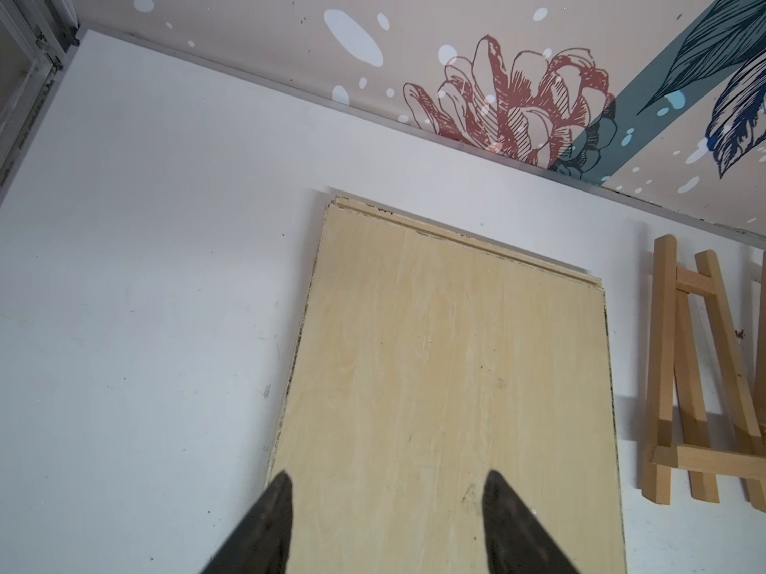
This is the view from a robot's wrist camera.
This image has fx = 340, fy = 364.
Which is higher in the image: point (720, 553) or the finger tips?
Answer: the finger tips
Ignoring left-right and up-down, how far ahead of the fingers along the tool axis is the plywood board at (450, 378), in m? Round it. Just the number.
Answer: 0.16
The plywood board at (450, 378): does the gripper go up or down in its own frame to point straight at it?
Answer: down
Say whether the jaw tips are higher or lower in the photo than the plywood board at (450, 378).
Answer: lower
